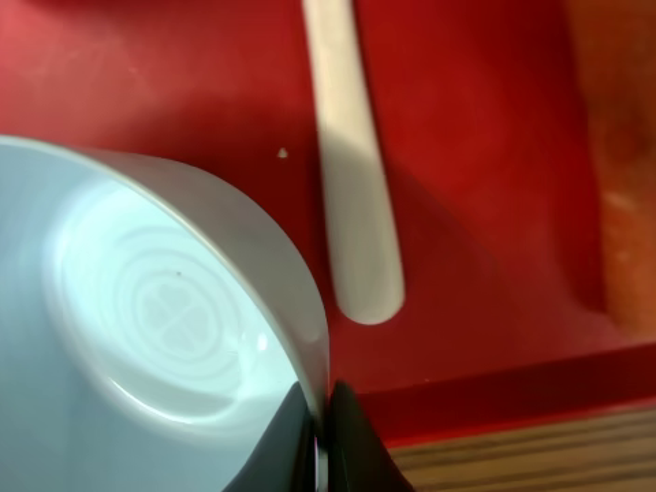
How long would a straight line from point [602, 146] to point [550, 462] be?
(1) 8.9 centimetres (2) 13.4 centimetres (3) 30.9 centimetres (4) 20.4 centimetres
(2) 13.4 centimetres
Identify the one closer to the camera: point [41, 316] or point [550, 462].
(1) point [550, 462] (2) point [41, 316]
(2) point [41, 316]
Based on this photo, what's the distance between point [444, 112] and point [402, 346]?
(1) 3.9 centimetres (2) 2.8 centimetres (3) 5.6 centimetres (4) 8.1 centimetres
(4) 8.1 centimetres
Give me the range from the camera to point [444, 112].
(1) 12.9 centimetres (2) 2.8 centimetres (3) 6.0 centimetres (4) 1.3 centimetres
(1) 12.9 centimetres
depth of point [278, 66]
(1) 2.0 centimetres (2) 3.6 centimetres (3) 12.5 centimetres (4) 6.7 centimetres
(3) 12.5 centimetres
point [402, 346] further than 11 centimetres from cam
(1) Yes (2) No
(1) Yes
